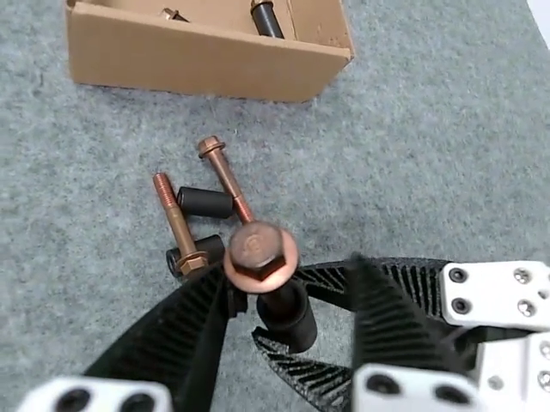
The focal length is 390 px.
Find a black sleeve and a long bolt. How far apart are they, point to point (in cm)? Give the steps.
Black sleeve: pixel (204, 202), depth ≈ 24.7 cm
Long bolt: pixel (226, 180), depth ≈ 26.4 cm
Gap across the image ≈ 1.9 cm
Depth gap = 26.4 - 24.7 = 1.7 cm
Distance = √(gap across the image² + depth gap²) = √(1.9² + 1.7²) = 2.5 cm
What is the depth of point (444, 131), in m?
0.386
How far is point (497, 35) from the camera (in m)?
0.482
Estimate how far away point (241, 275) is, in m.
0.105
